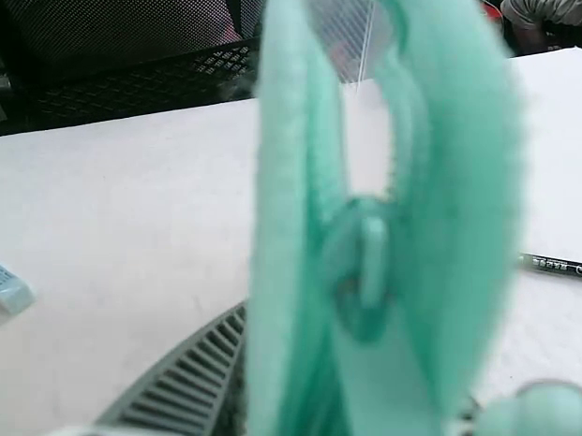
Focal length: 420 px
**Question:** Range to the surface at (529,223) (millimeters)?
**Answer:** approx. 341 mm

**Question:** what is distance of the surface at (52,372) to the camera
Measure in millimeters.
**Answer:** approx. 238 mm

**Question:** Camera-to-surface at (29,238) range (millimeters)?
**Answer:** approx. 308 mm

